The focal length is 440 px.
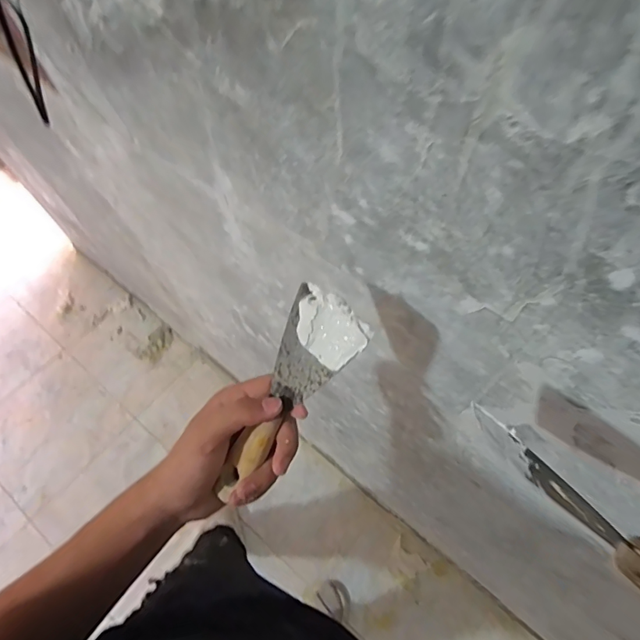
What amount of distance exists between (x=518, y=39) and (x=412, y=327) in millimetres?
261

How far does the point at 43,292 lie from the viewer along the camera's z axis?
1.674 metres

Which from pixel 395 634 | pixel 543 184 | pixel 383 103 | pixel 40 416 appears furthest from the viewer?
pixel 40 416

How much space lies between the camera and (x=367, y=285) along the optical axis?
0.396 m

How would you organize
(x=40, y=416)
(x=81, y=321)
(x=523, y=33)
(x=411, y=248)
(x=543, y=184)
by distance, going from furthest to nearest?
(x=81, y=321) → (x=40, y=416) → (x=411, y=248) → (x=543, y=184) → (x=523, y=33)

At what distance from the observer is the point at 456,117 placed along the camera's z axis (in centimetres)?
20.6

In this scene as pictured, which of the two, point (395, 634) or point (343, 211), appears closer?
point (343, 211)

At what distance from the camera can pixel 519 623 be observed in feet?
4.054

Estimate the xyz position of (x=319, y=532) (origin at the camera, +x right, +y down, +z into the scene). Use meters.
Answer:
(0.000, 0.632, 1.359)

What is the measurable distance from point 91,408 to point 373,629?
1.113 m

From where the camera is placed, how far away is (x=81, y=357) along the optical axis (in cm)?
168.6

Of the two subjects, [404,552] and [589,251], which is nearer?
[589,251]

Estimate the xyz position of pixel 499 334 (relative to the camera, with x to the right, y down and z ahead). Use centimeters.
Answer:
(13.0, 1.0, 31.5)

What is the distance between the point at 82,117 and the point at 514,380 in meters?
0.613

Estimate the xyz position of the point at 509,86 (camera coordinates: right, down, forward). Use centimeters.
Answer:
(7.9, -9.8, 17.8)

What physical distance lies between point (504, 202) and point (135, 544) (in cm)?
36.6

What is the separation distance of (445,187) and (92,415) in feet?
5.267

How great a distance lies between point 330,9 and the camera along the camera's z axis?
8.21 inches

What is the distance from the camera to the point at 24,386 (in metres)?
1.625

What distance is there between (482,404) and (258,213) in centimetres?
28.1

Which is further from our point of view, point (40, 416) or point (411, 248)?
point (40, 416)

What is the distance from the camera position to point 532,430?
38.2 cm

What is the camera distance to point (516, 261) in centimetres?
24.9
